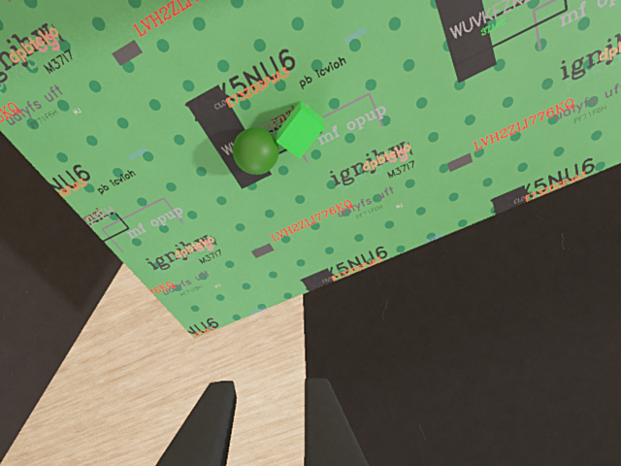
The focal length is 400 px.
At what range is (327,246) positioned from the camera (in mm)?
424

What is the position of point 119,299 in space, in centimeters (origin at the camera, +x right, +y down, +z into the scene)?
(-79.2, 27.6, 165.7)

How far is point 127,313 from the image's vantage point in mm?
1697

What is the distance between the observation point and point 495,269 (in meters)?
0.80

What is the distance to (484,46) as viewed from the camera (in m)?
0.33

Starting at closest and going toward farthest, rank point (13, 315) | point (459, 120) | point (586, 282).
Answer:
point (459, 120)
point (13, 315)
point (586, 282)

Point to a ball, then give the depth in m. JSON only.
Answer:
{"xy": [255, 150], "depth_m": 0.326}

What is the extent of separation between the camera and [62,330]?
64.5cm

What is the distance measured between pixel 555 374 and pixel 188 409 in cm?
189.4

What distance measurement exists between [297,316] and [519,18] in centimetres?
154.0

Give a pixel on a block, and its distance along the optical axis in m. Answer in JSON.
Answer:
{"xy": [300, 129], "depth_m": 0.329}

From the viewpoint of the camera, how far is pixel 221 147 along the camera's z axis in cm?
36.3

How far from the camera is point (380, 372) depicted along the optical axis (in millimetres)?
734

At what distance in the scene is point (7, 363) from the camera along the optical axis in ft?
1.79

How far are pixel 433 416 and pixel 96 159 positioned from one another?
58.7 centimetres

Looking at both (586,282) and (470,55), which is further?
(586,282)

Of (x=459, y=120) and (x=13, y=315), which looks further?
(x=13, y=315)

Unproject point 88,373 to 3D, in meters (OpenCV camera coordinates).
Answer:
(-1.045, 0.661, 1.881)

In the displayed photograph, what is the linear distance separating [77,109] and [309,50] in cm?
20.3
